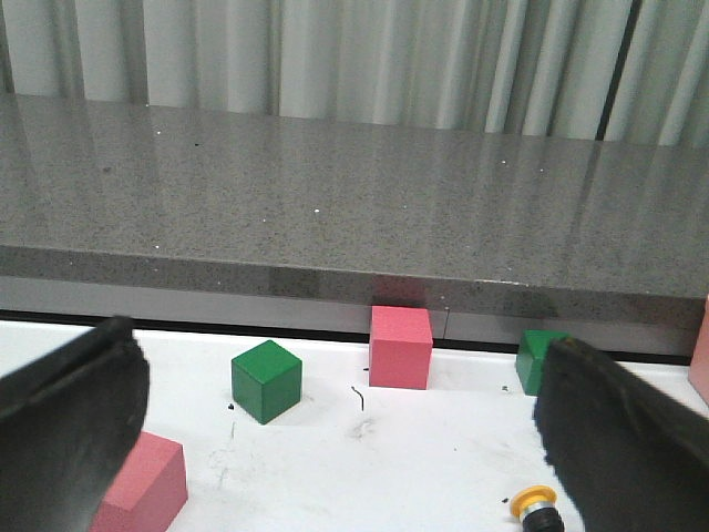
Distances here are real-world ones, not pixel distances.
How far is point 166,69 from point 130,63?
0.096 metres

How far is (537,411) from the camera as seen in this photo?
100 mm

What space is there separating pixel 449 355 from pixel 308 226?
0.739 ft

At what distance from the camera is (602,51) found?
42.19 inches

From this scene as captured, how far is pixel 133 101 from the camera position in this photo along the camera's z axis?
117.8 cm

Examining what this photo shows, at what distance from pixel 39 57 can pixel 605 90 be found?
1.154 metres

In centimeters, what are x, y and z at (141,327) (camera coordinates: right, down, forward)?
(-24.4, 9.8, 62.3)

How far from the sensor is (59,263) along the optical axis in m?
0.586

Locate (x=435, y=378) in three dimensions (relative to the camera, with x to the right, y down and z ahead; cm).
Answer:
(8.5, 14.5, 57.5)

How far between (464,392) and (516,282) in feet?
0.421

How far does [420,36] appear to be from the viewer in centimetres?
110.0

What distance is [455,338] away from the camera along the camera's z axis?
2.032 ft

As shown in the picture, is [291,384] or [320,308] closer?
[291,384]

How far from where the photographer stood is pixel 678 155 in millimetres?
1076

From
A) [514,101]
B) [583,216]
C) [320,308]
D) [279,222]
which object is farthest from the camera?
[514,101]

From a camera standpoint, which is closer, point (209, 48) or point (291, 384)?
point (291, 384)

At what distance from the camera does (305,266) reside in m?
0.579

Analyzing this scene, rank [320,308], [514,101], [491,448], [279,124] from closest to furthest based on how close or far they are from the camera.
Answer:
[491,448]
[320,308]
[279,124]
[514,101]

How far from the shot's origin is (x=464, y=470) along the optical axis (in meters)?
0.473

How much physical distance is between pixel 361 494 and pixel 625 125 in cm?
99.9

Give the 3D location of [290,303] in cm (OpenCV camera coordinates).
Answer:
(-7.2, 6.9, 60.3)

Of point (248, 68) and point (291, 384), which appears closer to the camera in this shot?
point (291, 384)

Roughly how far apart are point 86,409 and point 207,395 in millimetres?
481
